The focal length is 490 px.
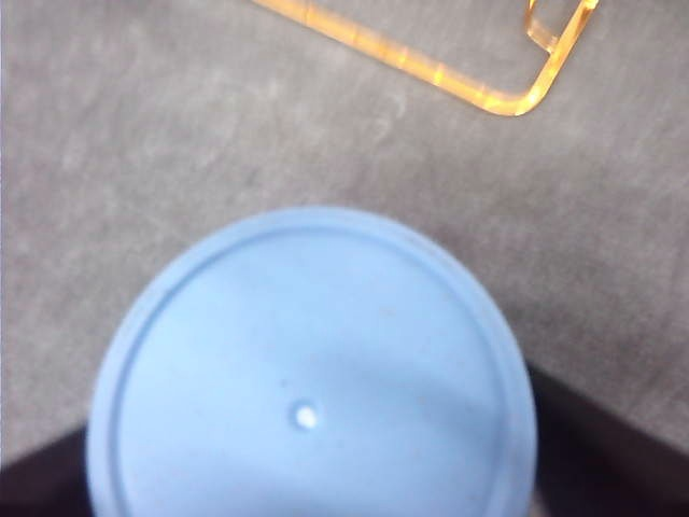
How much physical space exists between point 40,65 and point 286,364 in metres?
0.22

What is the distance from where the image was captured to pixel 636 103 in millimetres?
181

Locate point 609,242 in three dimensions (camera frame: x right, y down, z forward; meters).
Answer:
(0.088, -0.005, 0.168)

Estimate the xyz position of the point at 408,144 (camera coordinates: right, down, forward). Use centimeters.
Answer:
(2.1, -4.3, 18.6)

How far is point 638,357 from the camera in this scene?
0.16 m

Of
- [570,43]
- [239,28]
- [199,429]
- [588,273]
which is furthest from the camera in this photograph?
[239,28]

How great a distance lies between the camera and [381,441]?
66 millimetres

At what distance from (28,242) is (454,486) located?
193mm

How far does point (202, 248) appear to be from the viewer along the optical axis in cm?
7.5

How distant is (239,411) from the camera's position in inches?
2.60

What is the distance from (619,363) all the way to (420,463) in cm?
11.9

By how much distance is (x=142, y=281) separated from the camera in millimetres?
183

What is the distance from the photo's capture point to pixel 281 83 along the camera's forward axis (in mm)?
200

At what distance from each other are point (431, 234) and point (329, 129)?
58 mm

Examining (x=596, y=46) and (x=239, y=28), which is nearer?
(x=596, y=46)

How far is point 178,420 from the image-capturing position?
0.213ft

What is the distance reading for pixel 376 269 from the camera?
0.07m

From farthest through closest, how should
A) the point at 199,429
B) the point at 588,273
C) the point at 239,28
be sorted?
1. the point at 239,28
2. the point at 588,273
3. the point at 199,429

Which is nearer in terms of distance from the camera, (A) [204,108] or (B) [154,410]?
(B) [154,410]

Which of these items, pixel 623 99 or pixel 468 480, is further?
pixel 623 99

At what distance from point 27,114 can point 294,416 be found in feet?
0.69

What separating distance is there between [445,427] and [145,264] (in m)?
0.15

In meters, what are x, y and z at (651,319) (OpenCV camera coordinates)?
(0.097, 0.020, 0.160)
